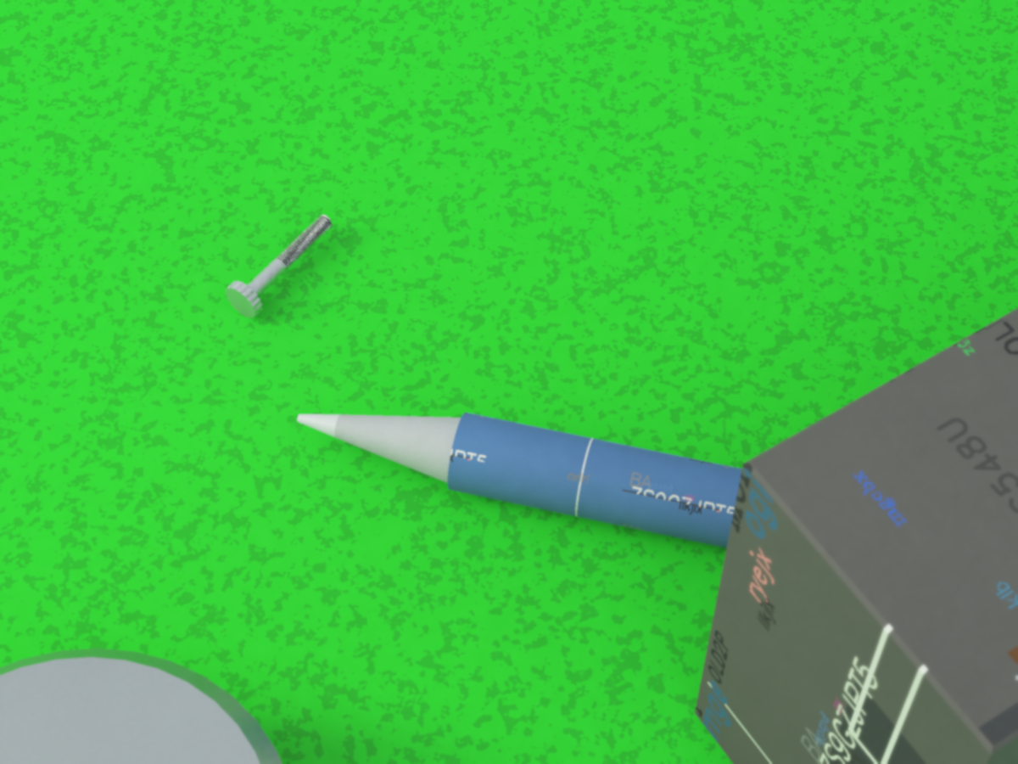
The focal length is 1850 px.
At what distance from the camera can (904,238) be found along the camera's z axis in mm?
463

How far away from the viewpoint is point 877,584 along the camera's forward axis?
29.4 centimetres

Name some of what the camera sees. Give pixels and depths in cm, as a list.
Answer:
- marker [553,470]: 40.3 cm

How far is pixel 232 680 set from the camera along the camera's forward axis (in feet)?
1.285

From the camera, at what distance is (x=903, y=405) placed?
0.315 metres

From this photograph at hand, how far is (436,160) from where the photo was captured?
0.478 meters

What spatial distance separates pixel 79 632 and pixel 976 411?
19.8 centimetres

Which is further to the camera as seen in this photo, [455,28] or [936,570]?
[455,28]

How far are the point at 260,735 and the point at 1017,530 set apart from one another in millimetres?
145

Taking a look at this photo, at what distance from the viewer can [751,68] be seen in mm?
498

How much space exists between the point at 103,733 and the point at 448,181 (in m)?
0.183

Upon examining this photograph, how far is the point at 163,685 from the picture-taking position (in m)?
0.352

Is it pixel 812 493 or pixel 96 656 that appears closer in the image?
pixel 812 493

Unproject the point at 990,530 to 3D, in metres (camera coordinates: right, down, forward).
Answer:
(0.078, 0.024, 0.300)

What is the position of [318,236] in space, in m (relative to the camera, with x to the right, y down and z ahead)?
(-0.047, -0.036, 0.457)

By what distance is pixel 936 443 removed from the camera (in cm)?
31.0

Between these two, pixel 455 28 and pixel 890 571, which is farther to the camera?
pixel 455 28
